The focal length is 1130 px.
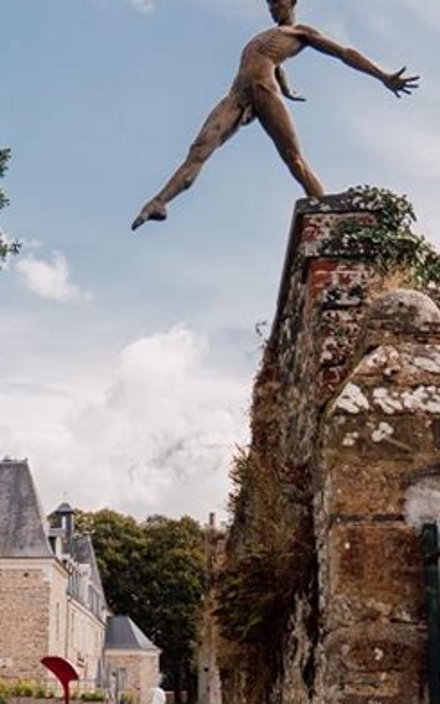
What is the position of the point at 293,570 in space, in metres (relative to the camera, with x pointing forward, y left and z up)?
(5.45, -0.36, -1.06)

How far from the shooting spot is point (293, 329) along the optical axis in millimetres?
6554

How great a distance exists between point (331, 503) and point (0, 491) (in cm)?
4520

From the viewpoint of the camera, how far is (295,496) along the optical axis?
545 cm

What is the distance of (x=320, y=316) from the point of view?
549 cm

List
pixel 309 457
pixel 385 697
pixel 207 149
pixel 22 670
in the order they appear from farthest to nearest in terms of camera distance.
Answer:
pixel 22 670
pixel 207 149
pixel 309 457
pixel 385 697

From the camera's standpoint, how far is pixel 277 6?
23.1 ft

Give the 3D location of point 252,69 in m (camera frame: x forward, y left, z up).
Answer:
(6.97, -0.19, 1.70)

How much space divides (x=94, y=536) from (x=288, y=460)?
60.1 metres

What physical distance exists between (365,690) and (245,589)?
2042mm

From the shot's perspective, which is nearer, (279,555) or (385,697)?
(385,697)

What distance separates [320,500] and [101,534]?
6172 centimetres

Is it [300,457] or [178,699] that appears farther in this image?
[178,699]

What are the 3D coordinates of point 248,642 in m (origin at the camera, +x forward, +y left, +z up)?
(6.95, -0.18, -1.81)

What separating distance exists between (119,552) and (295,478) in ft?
200

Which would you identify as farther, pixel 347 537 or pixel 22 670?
pixel 22 670

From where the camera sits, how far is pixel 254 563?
6046 millimetres

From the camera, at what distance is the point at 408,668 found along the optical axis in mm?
4255

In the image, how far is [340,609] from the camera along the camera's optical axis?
4300 millimetres

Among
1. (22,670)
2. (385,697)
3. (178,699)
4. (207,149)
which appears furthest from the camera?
(178,699)

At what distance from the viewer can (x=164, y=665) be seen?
65819 millimetres

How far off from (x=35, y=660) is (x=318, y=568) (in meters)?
42.9

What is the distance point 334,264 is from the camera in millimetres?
5633
